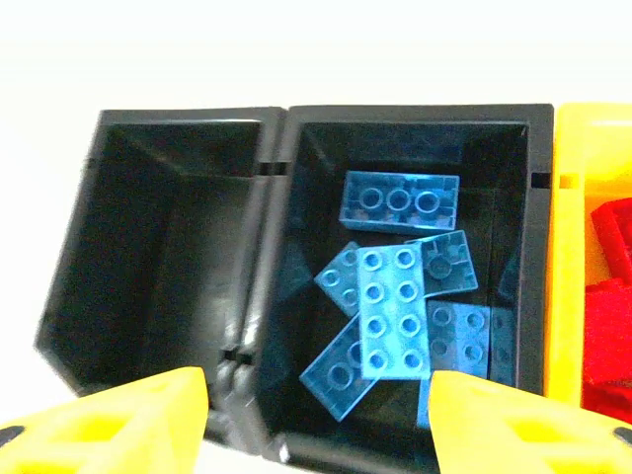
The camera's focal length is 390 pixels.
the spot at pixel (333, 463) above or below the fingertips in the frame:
below
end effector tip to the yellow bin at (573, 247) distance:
11 cm
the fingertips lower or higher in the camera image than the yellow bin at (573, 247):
lower
